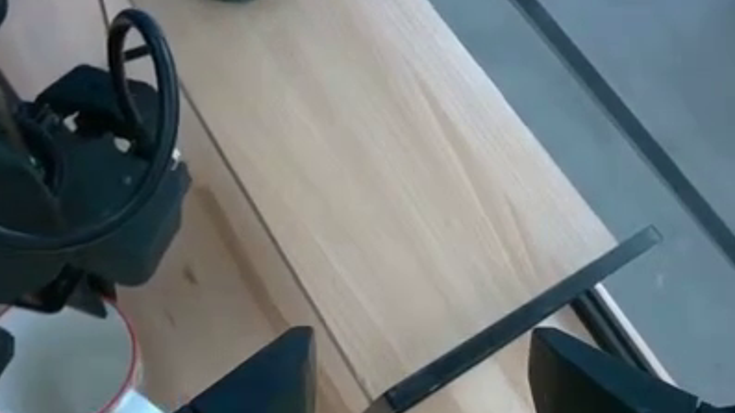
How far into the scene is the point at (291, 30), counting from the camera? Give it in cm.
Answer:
~42.0 cm
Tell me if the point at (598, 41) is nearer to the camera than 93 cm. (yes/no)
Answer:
No
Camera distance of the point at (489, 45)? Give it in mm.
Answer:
~1863 mm
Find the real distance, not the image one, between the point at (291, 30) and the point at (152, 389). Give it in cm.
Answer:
~27.2 cm
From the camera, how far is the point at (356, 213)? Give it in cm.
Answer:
~36.4 cm
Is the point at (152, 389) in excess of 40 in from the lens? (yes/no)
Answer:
No
